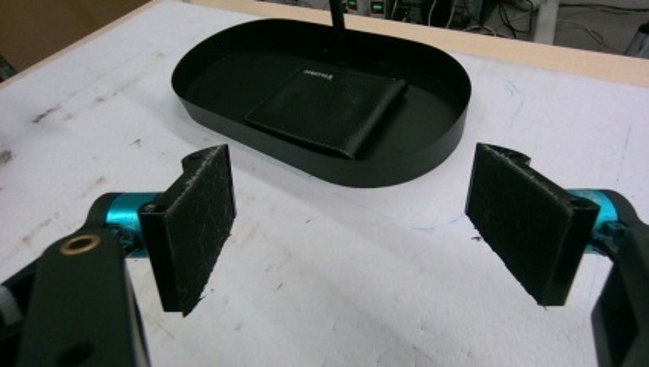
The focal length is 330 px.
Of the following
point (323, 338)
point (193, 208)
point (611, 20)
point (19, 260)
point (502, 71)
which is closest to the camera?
point (193, 208)

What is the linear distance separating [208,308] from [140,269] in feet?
0.20

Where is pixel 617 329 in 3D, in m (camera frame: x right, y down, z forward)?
(0.055, 0.027, 0.061)

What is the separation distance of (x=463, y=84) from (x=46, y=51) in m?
1.87

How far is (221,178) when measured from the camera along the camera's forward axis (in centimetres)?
10.1

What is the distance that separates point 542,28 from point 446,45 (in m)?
1.35

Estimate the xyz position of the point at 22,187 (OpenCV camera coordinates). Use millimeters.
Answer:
(-282, 4, 309)

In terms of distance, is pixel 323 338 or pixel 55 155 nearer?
pixel 323 338

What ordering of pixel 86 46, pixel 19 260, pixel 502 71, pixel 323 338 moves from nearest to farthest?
pixel 323 338 < pixel 19 260 < pixel 502 71 < pixel 86 46

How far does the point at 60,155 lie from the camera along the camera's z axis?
332 mm

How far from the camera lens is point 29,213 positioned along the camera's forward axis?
11.14 inches

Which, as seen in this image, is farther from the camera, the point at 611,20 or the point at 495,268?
the point at 611,20

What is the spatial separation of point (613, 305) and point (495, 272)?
134 millimetres

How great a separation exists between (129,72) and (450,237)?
42.9cm

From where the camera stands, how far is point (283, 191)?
0.25m

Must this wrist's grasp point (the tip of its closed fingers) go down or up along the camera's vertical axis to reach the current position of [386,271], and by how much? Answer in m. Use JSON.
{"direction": "down", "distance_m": 0.047}

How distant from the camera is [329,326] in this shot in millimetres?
185

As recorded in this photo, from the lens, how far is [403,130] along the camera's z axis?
268 millimetres

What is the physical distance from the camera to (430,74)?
0.30 metres

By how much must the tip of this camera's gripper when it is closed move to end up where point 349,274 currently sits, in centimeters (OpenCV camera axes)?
(0.7, 4.9, 9.0)

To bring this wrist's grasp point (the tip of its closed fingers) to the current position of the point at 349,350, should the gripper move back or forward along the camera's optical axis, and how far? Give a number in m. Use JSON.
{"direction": "forward", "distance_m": 0.063}

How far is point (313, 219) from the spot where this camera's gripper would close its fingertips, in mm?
123

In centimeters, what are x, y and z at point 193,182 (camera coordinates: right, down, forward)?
(-3.3, 0.0, 8.3)

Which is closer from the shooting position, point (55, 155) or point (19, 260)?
point (19, 260)

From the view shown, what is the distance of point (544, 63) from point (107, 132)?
1.447ft

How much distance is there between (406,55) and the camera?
310 mm

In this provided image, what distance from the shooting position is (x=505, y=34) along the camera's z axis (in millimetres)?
1464
